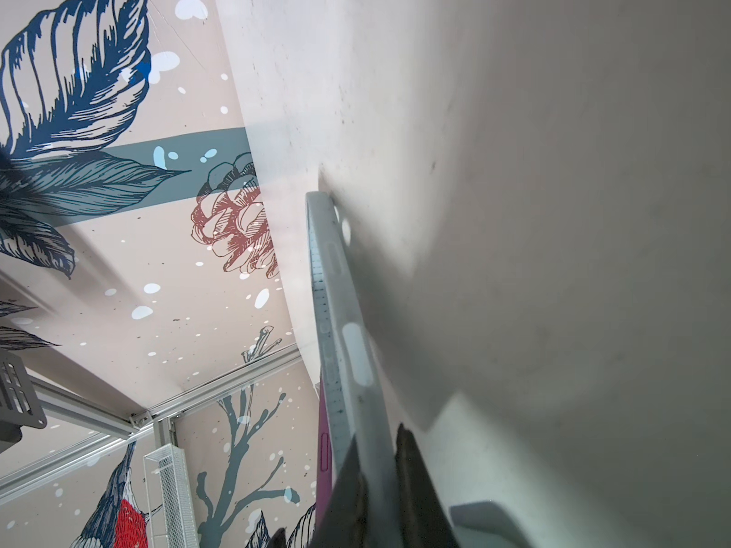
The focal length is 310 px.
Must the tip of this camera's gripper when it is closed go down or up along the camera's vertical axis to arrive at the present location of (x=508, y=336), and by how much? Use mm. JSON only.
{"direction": "up", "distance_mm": 35}

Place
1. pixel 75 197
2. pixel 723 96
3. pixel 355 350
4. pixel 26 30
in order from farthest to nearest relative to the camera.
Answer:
pixel 75 197 > pixel 26 30 > pixel 355 350 > pixel 723 96

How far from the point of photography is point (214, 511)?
719mm

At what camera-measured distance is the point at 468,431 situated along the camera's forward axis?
0.355 feet

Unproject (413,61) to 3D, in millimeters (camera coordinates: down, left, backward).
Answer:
(-48, -12, -73)

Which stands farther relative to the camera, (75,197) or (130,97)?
(75,197)

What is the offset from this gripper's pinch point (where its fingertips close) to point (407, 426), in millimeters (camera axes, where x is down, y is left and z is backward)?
(29, -18, -75)

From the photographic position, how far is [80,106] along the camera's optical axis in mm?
318

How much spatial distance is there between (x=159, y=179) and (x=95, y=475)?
2.362ft

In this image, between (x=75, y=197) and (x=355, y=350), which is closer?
(x=355, y=350)

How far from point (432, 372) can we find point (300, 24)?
14.1 cm

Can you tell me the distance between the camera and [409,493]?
0.069m

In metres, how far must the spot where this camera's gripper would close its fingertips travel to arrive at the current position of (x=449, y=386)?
0.031

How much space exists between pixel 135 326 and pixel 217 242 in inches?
8.82

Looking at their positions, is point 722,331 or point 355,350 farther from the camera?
point 355,350

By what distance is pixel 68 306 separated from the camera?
0.484 metres

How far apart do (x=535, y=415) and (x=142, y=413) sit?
95.9 cm

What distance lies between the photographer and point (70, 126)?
0.327 metres

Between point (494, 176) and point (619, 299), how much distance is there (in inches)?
1.20

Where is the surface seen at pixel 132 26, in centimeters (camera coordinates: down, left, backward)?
(-21.0, 21.0, -29.0)

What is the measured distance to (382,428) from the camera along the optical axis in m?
0.084

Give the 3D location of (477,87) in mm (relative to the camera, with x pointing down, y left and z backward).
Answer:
(-34, -22, -59)

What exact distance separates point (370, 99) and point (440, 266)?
0.174 ft

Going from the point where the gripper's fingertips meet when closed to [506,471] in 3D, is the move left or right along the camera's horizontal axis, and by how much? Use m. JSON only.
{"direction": "right", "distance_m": 0.038}

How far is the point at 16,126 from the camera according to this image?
311 mm

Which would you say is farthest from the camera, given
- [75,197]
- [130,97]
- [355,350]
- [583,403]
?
[75,197]

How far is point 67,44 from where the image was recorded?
0.283m
